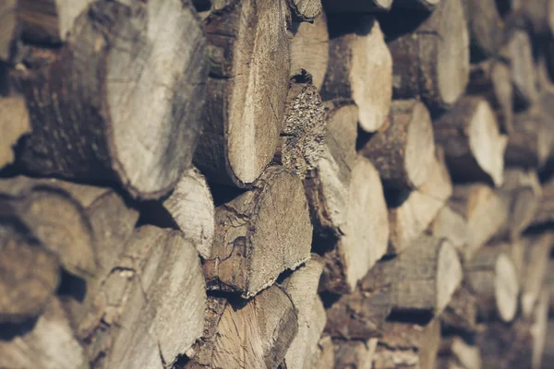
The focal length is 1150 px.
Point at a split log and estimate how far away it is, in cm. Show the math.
Position in the image: (259, 234)
Endpoints: (223, 291), (297, 178)
Apparent span = √((297 - 223)² + (291 - 178)²) = 135 px
True span ≈ 13.4 cm
Distance = focal length × true span / apparent span = 1150 × 13.4 / 135 = 114.1 cm
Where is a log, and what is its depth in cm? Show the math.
Position in the image: (358, 232)
Endpoints: (342, 292), (374, 168)
Apparent span = √((374 - 342)² + (292 - 168)²) = 128 px
True span ≈ 15.7 cm
Distance = focal length × true span / apparent span = 1150 × 15.7 / 128 = 141.1 cm
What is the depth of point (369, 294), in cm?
147.7
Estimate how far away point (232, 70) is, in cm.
106.4
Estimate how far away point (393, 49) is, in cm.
152.3
